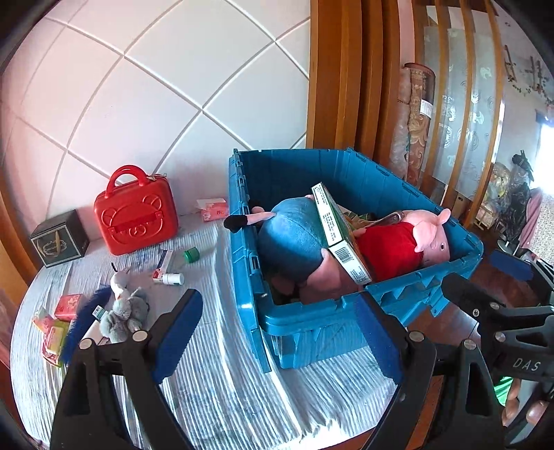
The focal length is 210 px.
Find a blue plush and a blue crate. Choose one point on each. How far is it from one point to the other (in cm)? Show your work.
Blue plush: at (291, 239), depth ≈ 25.1 cm
Blue crate: at (270, 171), depth ≈ 66.7 cm
Difference in the image plane ≈ 21.3 cm
Depth difference = 66.7 - 25.1 = 41.6 cm
Straight-line distance = sqrt(difference in the image plane^2 + depth difference^2) = sqrt(21.3^2 + 41.6^2) = 46.7 cm
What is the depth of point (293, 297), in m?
0.271
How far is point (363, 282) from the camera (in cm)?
24.0
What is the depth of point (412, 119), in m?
0.909
